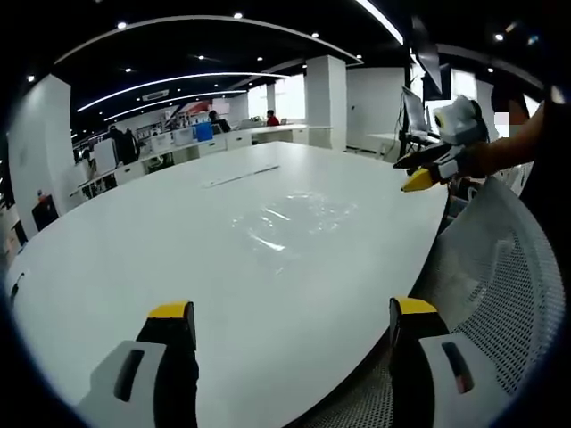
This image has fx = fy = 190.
Input: Between the white counter near (134, 259) and the point at (405, 128), which is further from where the shot was taken?
Output: point at (405, 128)
Input: Depth of the point at (210, 73) from the viewer (mm)? Digits only.
Output: 4101
Input: How far is the point at (259, 156) to the white counter near (134, 259) (mm)? Digits only.
Output: 807
